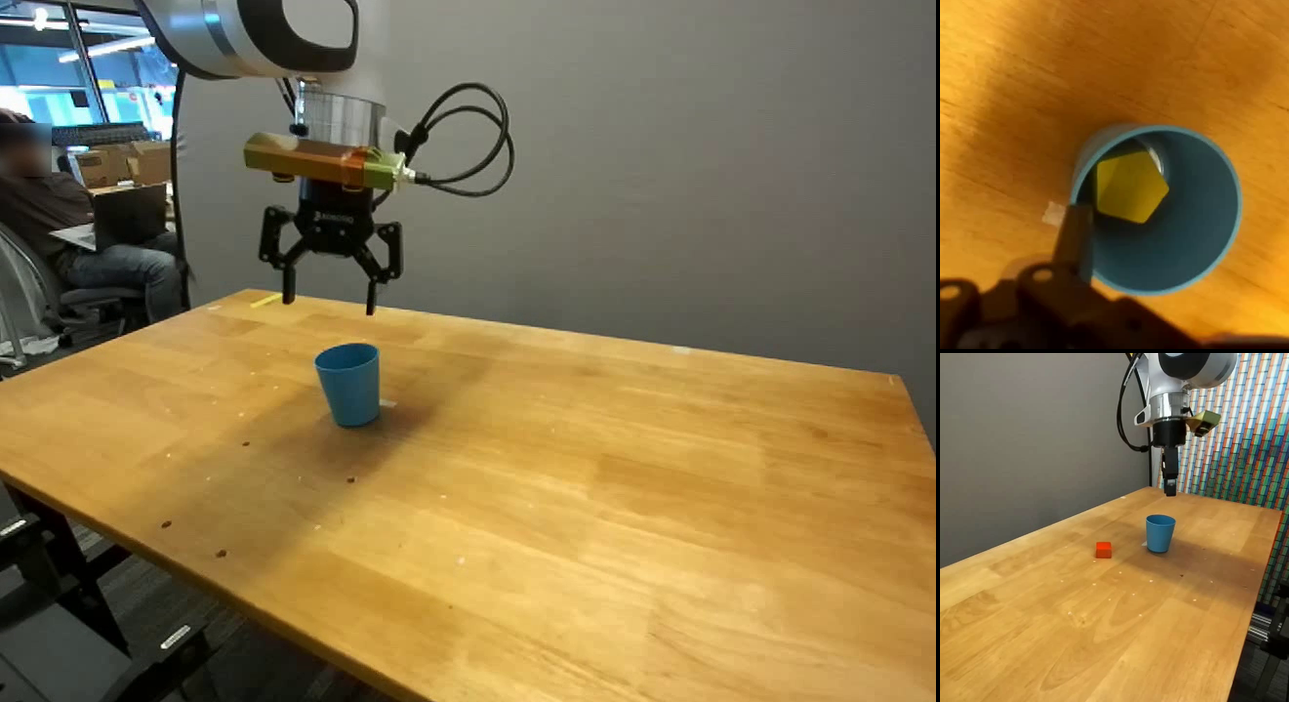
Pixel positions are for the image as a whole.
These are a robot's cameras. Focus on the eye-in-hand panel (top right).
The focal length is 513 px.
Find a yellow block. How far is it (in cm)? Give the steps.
Location: (1132, 187)
Edge pixels: (1130, 153), (1133, 222)
Apparent size = √((1133 − 1130)² + (222 − 153)²) = 69 px
Real size ≈ 3.7 cm
Depth = focal length × real size ÷ apparent size = 513 × 3.7 ÷ 69 = 27.5 cm
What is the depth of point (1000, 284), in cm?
11.9
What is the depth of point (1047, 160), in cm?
30.2
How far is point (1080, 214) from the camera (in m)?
0.146
